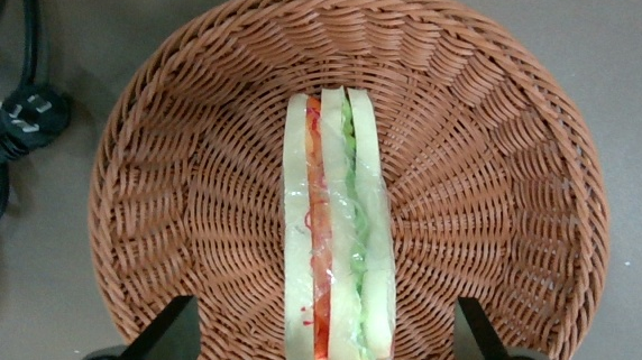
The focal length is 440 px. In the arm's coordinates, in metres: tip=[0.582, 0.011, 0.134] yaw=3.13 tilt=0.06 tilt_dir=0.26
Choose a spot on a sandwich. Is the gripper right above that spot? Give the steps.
Sandwich: at (338, 230)
Going straight down, the gripper lands at: (337, 274)
Gap right in the picture ≈ 0.000 m
Gap up in the picture ≈ 0.015 m
Picture right, in the arm's axes = (cos(yaw), sin(yaw)) = (cos(3.13), sin(3.13)) = (-1.000, 0.012)
Picture up, in the arm's axes = (-sin(yaw), cos(yaw)) = (-0.012, -1.000)
Move = gap right × picture right + gap up × picture up = 0.000 × (-1.000, 0.012) + 0.015 × (-0.012, -1.000) = (0.000, -0.015) m
Target = tip + move = (0.582, 0.011) + (0.000, -0.015) = (0.582, -0.004) m
Distance to move = √(0.000² + (-0.015)²) = 0.015 m
Lined up (within 0.02 m)? 0.015 < 0.02, so yes
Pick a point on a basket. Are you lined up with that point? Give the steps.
Basket: at (203, 202)
Going straight down, the gripper lands at: (337, 274)
Gap right in the picture ≈ -0.100 m
Gap up in the picture ≈ 0.005 m
Picture right, in the arm's axes = (cos(yaw), sin(yaw)) = (cos(3.13), sin(3.13)) = (-1.000, 0.012)
Picture up, in the arm's axes = (-sin(yaw), cos(yaw)) = (-0.012, -1.000)
Move = gap right × picture right + gap up × picture up = -0.100 × (-1.000, 0.012) + 0.005 × (-0.012, -1.000) = (0.100, -0.006) m
Target = tip + move = (0.582, 0.011) + (0.100, -0.006) = (0.682, 0.005) m
Distance to move = √(0.100² + (-0.006)²) = 0.100 m
Lined up (within 0.02 m)? 0.100 ≥ 0.02, so no
